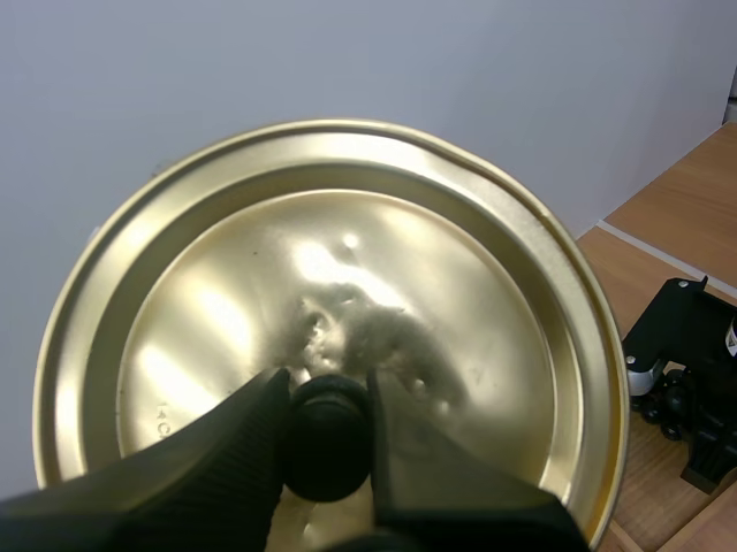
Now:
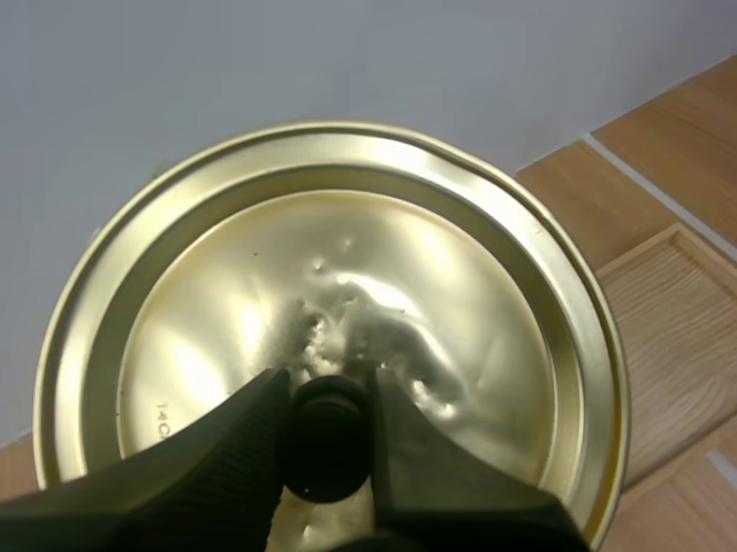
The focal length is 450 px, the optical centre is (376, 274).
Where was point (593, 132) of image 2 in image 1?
[606, 219]
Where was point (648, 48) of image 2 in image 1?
[629, 150]
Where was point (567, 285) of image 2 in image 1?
moved
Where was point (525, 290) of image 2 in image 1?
moved
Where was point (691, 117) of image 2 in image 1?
[690, 190]
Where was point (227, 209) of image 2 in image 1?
moved
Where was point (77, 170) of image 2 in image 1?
hidden
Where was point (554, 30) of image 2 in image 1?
[540, 166]
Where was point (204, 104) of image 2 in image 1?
hidden
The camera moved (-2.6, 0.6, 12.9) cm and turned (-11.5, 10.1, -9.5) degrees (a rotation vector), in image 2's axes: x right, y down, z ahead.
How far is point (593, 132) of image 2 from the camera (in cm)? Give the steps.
Same point in image 1: (606, 219)
Lens distortion: small
With the camera's turn undone = (606, 219) rotated by (11.5, -10.1, 9.5) degrees = (533, 163)
Parallax in x = 533 - 593 = -60 px
Pixels from centre = 533 - 376 = 157 px
Depth = (focal length · move right - pixels from centre · move ahead) / parallax = (450 · (-2.6) - 157 · 12.9) / (-60) = (-1170 - 2025.3) / (-60) = -3195.3 / (-60) = 53.3 cm
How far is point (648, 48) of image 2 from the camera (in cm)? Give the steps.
Same point in image 1: (629, 150)
Lens distortion: small
With the camera's turn undone = (629, 150) rotated by (11.5, -10.1, 9.5) degrees = (569, 99)
Parallax in x = 569 - 648 = -79 px
Pixels from centre = 569 - 376 = 193 px
Depth = (focal length · move right - pixels from centre · move ahead) / parallax = (450 · (-2.6) - 193 · 12.9) / (-79) = (-1170 - 2489.7) / (-79) = -3659.7 / (-79) = 46.3 cm
